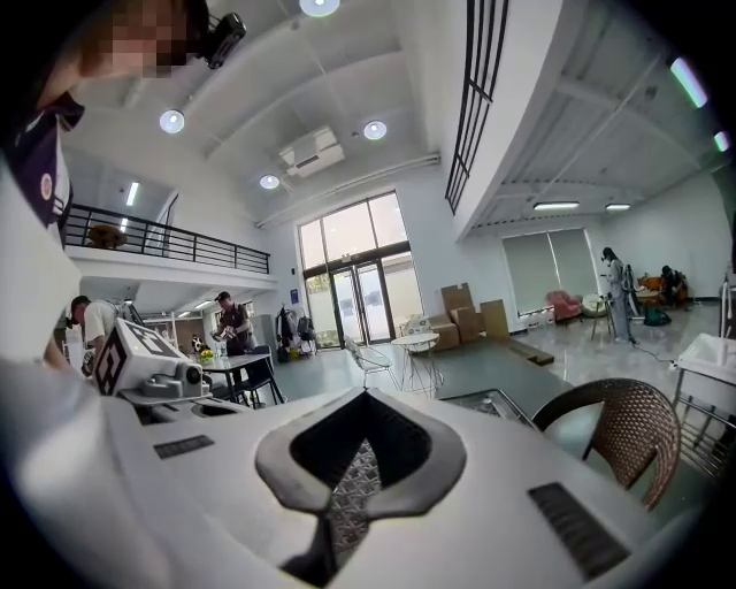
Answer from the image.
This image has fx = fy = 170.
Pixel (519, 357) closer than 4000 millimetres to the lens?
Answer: Yep
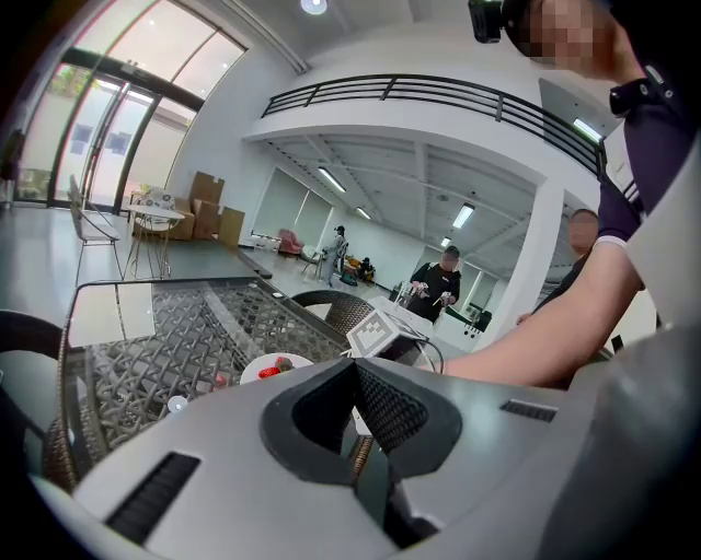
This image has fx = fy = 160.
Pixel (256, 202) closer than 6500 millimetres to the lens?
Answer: Yep
